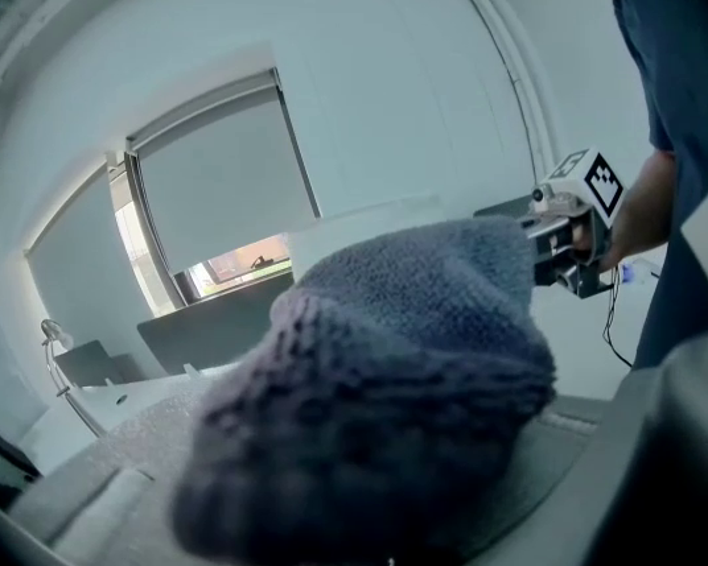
The distance from the camera to the spot at (x=495, y=213) is 57.6 centimeters.
Measured from the camera, the spot at (x=462, y=129) is 57.8 centimeters away.
Of the spot at (x=202, y=354) and the spot at (x=295, y=178), the one sitting further away is the spot at (x=295, y=178).
Between the spot at (x=287, y=177) and the spot at (x=427, y=145), the one that comes first in depth is the spot at (x=427, y=145).
The spot at (x=189, y=162) has a depth from the camera of 60.7 centimeters.
Going straight from the spot at (x=295, y=178) to the spot at (x=462, y=129) covers 69.9 centimeters.
